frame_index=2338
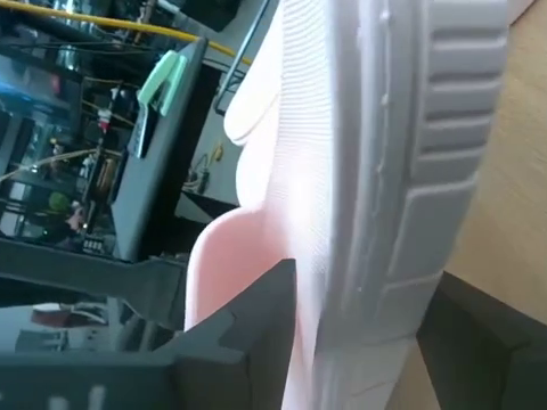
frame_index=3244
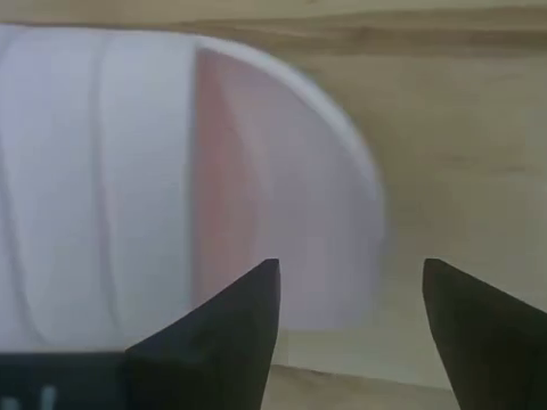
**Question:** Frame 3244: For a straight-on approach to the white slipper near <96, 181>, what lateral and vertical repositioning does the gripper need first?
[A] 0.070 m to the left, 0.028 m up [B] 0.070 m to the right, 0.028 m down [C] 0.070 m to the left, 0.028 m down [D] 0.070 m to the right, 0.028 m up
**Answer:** [A] 0.070 m to the left, 0.028 m up

